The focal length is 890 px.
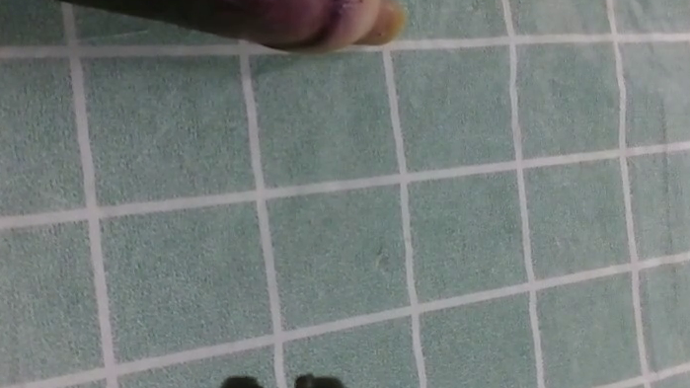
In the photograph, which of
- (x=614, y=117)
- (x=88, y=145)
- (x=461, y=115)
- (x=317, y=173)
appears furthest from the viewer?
(x=614, y=117)

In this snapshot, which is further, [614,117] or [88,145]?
[614,117]

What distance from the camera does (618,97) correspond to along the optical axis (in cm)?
32.2

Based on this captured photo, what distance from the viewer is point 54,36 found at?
0.21 meters

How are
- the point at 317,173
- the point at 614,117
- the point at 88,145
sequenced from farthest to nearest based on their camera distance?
the point at 614,117, the point at 317,173, the point at 88,145

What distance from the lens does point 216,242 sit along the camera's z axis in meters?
0.23

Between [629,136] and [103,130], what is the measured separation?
192 millimetres

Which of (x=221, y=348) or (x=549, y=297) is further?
(x=549, y=297)

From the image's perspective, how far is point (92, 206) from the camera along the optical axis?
215 mm

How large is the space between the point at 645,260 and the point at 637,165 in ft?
0.11

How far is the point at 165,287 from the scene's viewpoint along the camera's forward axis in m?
0.23

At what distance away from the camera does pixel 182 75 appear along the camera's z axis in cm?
23.0

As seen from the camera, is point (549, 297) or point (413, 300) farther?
point (549, 297)

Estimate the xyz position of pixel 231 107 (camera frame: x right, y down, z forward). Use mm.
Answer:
(-30, -23, 238)

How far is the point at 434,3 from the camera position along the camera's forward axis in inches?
11.01

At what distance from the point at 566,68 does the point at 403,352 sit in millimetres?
114

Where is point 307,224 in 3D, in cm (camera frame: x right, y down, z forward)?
(-1.1, 0.9, 24.9)

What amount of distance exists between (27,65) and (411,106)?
0.12m

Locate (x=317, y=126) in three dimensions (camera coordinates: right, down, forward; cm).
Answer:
(-0.8, -1.9, 25.3)

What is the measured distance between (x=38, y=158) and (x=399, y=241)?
0.11m

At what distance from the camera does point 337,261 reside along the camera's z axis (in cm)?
25.5

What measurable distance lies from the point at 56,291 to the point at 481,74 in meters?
0.15

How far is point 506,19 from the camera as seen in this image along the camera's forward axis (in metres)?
0.29
